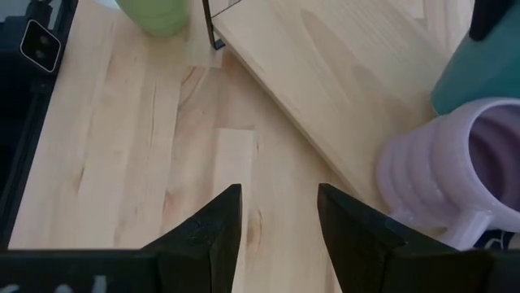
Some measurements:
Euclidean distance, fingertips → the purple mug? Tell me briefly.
4.8 inches away.
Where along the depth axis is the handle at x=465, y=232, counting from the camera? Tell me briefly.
Roughly 6.1 inches.
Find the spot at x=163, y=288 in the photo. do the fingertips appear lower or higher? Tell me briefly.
In the photo, the fingertips appear higher than the spot at x=163, y=288.
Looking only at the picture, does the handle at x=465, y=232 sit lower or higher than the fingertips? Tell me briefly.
In the picture, the handle at x=465, y=232 appears lower than the fingertips.
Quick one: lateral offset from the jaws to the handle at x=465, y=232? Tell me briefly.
It comes to 4.5 inches right.
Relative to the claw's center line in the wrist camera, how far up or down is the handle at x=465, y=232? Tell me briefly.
Target offset 1.8 inches down.
